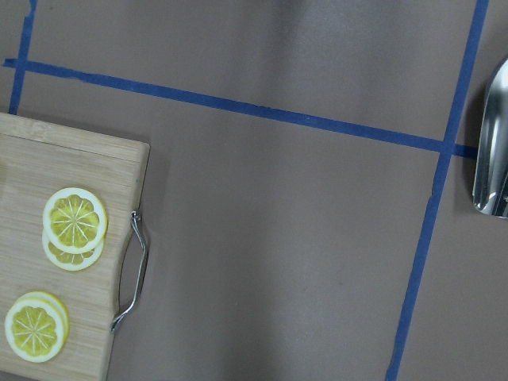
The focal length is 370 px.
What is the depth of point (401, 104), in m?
0.323
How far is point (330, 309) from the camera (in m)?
0.337
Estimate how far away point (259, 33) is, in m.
0.331
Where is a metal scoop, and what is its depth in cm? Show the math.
Pixel: (490, 176)
Endpoints: (490, 80), (490, 214)
Span in the image = 214 - 80 = 134 px
Physical span: about 11.0 cm
Depth = focal length * physical span / span in the image = 370 * 11.0 / 134 = 30.4 cm
